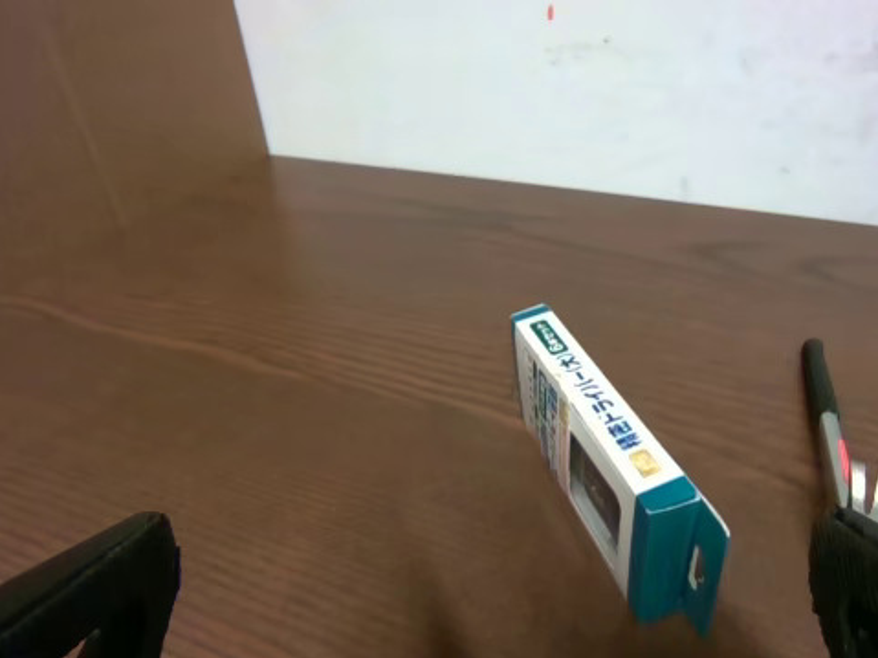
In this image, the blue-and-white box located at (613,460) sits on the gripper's right.
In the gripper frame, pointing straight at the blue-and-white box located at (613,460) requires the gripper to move down.
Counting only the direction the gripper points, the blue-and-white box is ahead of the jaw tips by 4 inches.
